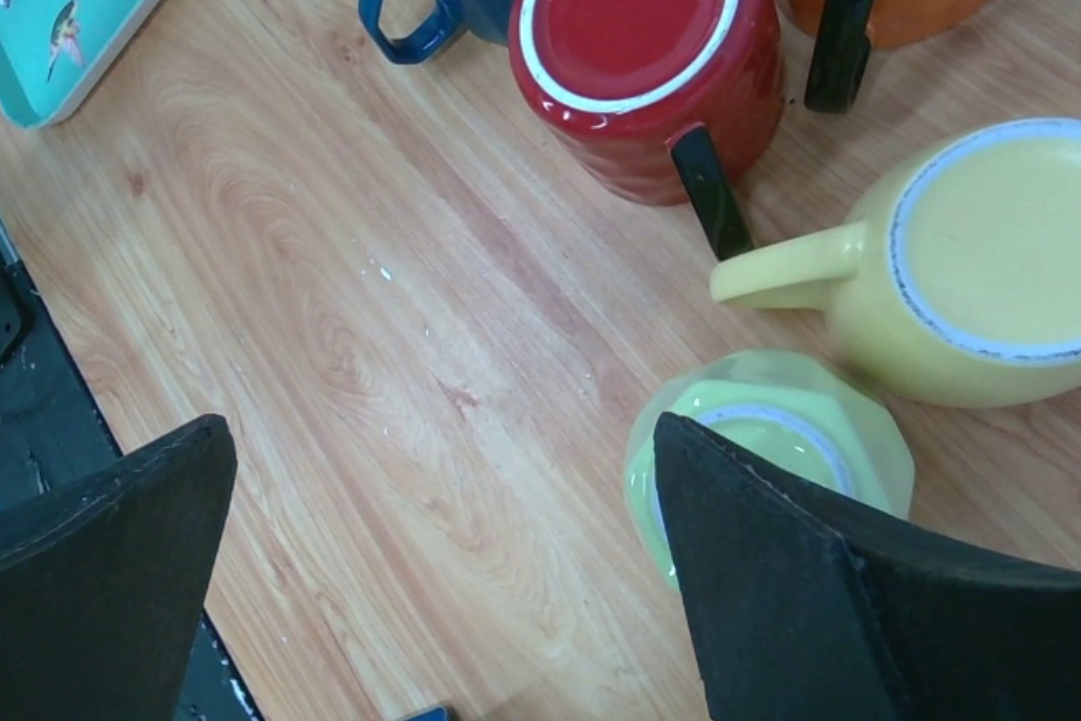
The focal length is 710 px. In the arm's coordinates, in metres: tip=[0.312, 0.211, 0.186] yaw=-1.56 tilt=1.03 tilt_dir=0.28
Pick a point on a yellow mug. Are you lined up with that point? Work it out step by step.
Yellow mug: pixel (1007, 255)
Going straight down, the gripper lands at: (604, 426)
Offset right in the image ≈ 0.118 m
Offset up in the image ≈ 0.040 m
Image right, in the arm's axes = (cos(yaw), sin(yaw)) = (cos(-1.56), sin(-1.56)) = (0.011, -1.000)
Image up, in the arm's axes = (-sin(yaw), cos(yaw)) = (1.000, 0.011)
Move = offset right × image right + offset up × image up = 0.118 × (0.011, -1.000) + 0.040 × (1.000, 0.011) = (0.041, -0.118) m
Target = tip + move = (0.312, 0.211) + (0.041, -0.118) = (0.353, 0.093) m
Length of the move = √(0.041² + (-0.118)²) = 0.125 m
Lined up (within 0.02 m)? 0.125 ≥ 0.02, so no
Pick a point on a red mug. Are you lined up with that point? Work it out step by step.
Red mug: pixel (652, 57)
Going straight down, the gripper lands at: (604, 426)
Offset right in the image ≈ 0.039 m
Offset up in the image ≈ 0.114 m
Image right, in the arm's axes = (cos(yaw), sin(yaw)) = (cos(-1.56), sin(-1.56)) = (0.011, -1.000)
Image up, in the arm's axes = (-sin(yaw), cos(yaw)) = (1.000, 0.011)
Move = offset right × image right + offset up × image up = 0.039 × (0.011, -1.000) + 0.114 × (1.000, 0.011) = (0.114, -0.038) m
Target = tip + move = (0.312, 0.211) + (0.114, -0.038) = (0.426, 0.173) m
Length of the move = √(0.114² + (-0.038)²) = 0.120 m
Lined up (within 0.02 m)? 0.120 ≥ 0.02, so no
